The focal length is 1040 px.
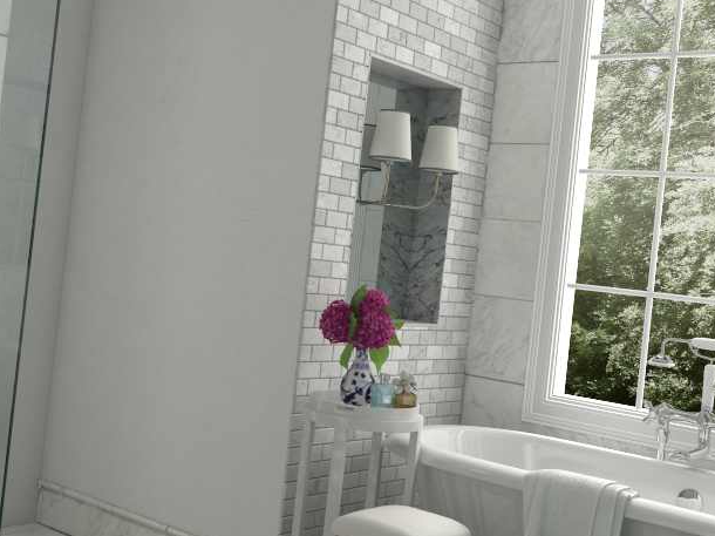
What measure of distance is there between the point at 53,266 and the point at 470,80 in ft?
7.11

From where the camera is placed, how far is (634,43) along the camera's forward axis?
999cm

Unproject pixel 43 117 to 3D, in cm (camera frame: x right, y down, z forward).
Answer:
(-95, -46, 314)

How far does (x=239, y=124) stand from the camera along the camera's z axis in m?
4.33

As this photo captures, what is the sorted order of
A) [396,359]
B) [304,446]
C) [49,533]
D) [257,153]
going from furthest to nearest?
[49,533], [396,359], [257,153], [304,446]

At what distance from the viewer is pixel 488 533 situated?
3.71 metres

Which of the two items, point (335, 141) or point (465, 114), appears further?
point (465, 114)

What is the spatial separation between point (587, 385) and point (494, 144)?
5645mm

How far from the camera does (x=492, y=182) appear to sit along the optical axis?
4.96 meters

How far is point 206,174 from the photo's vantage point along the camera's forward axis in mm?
4431

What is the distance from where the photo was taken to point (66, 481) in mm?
4896

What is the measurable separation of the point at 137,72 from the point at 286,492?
2043 millimetres

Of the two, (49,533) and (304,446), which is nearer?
(304,446)

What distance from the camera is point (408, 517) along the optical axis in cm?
341

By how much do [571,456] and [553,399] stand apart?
43cm

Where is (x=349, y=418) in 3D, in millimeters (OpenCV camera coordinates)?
(-27, 524, 3651)

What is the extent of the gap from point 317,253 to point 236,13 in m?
1.13

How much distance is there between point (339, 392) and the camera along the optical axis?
4.04 m

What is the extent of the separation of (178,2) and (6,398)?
2177 millimetres

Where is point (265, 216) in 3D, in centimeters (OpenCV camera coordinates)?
(-37, -21, 421)

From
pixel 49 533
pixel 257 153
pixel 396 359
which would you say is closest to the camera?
pixel 257 153

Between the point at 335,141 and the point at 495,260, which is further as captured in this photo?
the point at 495,260

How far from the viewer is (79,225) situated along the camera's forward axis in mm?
4957
